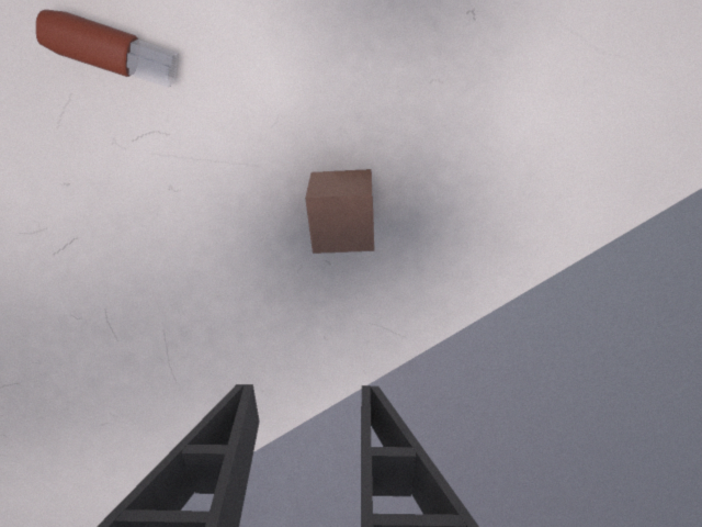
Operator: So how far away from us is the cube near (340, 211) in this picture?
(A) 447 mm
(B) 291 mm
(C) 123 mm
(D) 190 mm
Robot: D
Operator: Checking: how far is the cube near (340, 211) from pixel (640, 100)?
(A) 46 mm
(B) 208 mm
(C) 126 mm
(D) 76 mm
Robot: C
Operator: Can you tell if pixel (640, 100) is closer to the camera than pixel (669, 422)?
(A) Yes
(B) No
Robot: A
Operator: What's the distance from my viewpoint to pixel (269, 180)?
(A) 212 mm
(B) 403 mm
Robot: A
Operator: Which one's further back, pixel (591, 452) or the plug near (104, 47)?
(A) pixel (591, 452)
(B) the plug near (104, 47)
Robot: A
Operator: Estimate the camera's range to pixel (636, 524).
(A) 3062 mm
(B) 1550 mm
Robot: B
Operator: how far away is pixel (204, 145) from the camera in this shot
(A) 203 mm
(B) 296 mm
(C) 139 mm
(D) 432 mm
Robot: A
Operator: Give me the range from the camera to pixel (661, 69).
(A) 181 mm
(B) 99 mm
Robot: A
